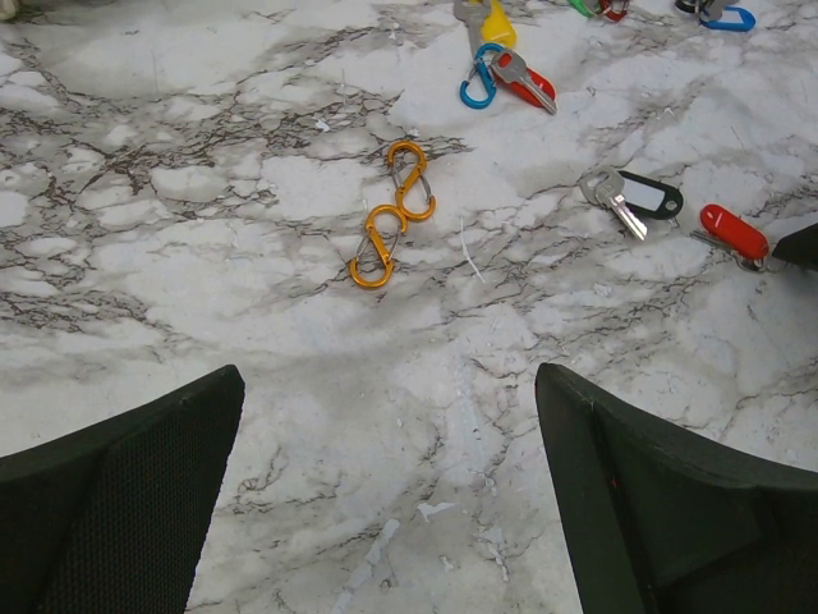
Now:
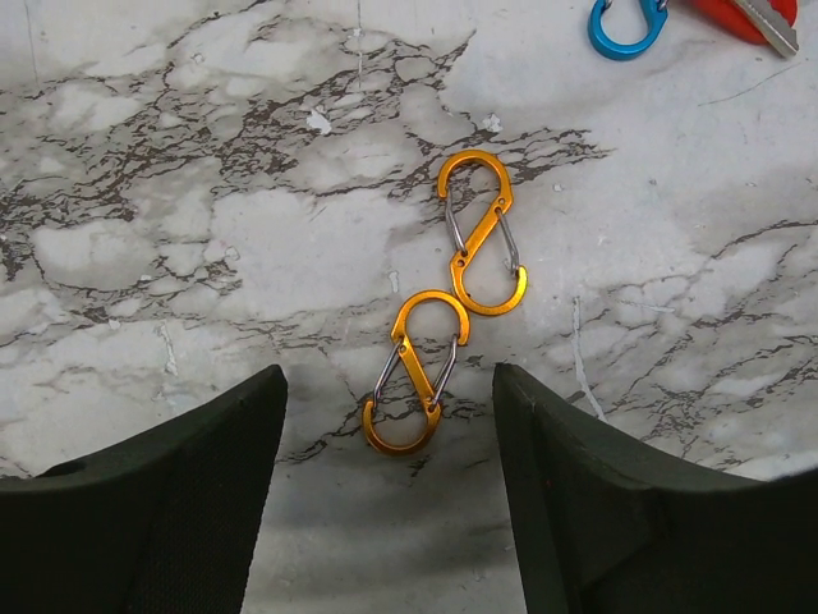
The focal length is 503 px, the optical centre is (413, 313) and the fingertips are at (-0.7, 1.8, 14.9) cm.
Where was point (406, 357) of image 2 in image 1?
[374, 237]
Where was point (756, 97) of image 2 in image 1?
[541, 130]
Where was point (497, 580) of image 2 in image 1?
[427, 357]
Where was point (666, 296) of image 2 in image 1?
[506, 216]
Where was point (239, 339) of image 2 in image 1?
[277, 230]
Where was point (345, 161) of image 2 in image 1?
[337, 145]
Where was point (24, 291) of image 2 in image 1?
[143, 200]
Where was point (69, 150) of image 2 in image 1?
[176, 129]
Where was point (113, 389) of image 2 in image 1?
[198, 255]
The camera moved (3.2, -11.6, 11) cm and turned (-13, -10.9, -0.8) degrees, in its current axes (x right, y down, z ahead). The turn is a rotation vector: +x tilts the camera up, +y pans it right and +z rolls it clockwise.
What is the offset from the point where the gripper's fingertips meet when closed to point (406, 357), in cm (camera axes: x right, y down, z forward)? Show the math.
Match in image 1: (374, 237)
Lens distortion: small
Corrected for the turn = (374, 237) rotated by (13, 10.9, 0.8) degrees = (473, 113)
Disparity in y = 113 - 357 = -244 px
Pixels from centre = 113 - 313 = -200 px
Depth = (focal length × move down - pixels from centre × move ahead) / disparity = (503 × (-11.6) - (-200) × 11) / (-244) = (-5834.8 - (-2200)) / (-244) = -3634.8 / (-244) = 14.9 cm
Right of the camera = (x - centre x) × depth / focal length = (406 - 413) × 14.9 / 503 = -0.2 cm
Down from the camera = (y - centre y) × depth / focal length = (357 - 313) × 14.9 / 503 = 1.3 cm
Offset = (right, down, depth) - fingertips = (-0.2, 1.3, 14.9) - (-0.7, 1.8, 14.9) = (0.5, -0.5, 0.0) cm
Would closing now pinch that exact spot? yes
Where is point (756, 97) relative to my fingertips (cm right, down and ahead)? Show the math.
Match in image 1: (541, 130)
Lens distortion: small
Corrected for the turn = (541, 130) rotated by (13, 10.9, 0.8) degrees = (678, -32)
Disparity in y = -32 - 97 = -129 px
Pixels from centre = -32 - 313 = -345 px
Depth = (focal length × move down - pixels from centre × move ahead) / disparity = (503 × (-11.6) - (-345) × 11) / (-129) = (-5834.8 - (-3795)) / (-129) = -2039.8 / (-129) = 15.8 cm
Right of the camera = (x - centre x) × depth / focal length = (756 - 413) × 15.8 / 503 = 10.8 cm
Down from the camera = (y - centre y) × depth / focal length = (97 - 313) × 15.8 / 503 = -6.8 cm
Offset = (right, down, depth) - fingertips = (10.8, -6.8, 15.8) - (-0.7, 1.8, 14.9) = (11.5, -8.6, 0.9) cm
Would closing now pinch that exact spot? no
